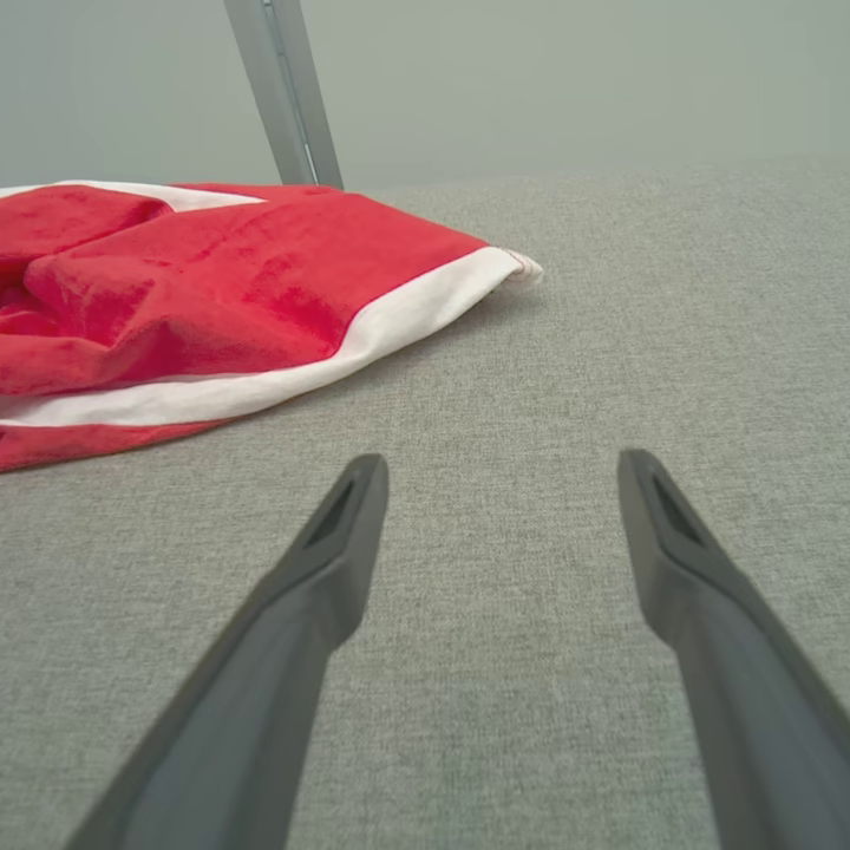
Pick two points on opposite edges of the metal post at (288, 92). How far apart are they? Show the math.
True span: about 7.4 cm
Endpoints: (255, 100), (318, 86)
Span in the image = sqrt((318 - 255)^2 + (100 - 86)^2) = 65 px
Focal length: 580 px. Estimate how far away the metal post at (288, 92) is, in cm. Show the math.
Distance from the camera = focal length * true span / span in the image = 580 * 7.4 / 65 = 66.0 cm
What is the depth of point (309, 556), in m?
0.082
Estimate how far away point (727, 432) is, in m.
0.198
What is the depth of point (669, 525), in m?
0.086
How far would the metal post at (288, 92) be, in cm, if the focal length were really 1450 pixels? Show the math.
Distance from the camera = focal length * true span / span in the image = 1450 * 7.4 / 65 = 165.1 cm
